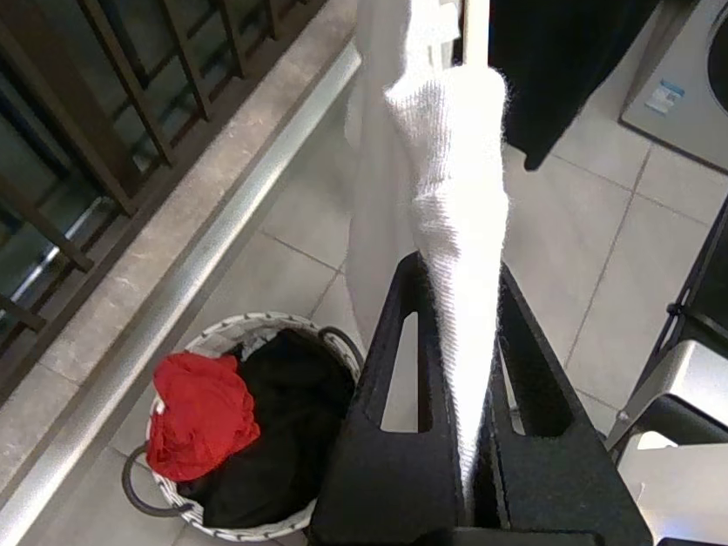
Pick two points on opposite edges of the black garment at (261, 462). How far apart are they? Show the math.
True span ≈ 32.9 cm
Endpoints: (229, 527), (322, 344)
Apparent span = √((322 − 229)² + (527 − 344)²) = 205 px
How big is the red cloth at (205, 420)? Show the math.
True span ≈ 18.7 cm
Endpoints: (201, 476), (210, 358)
Apparent span = √((210 − 201)² + (476 − 358)²) = 118 px
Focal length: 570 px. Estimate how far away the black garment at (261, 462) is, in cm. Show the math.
Depth = focal length × true span / apparent span = 570 × 32.9 / 205 = 91.5 cm
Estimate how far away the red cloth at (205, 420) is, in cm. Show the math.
Depth = focal length × true span / apparent span = 570 × 18.7 / 118 = 90.3 cm
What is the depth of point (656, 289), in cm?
143.0
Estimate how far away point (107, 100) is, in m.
0.949
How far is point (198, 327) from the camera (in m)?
1.337
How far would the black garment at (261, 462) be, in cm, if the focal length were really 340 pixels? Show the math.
Depth = focal length × true span / apparent span = 340 × 32.9 / 205 = 54.6 cm
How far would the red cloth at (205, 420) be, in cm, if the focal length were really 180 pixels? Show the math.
Depth = focal length × true span / apparent span = 180 × 18.7 / 118 = 28.5 cm
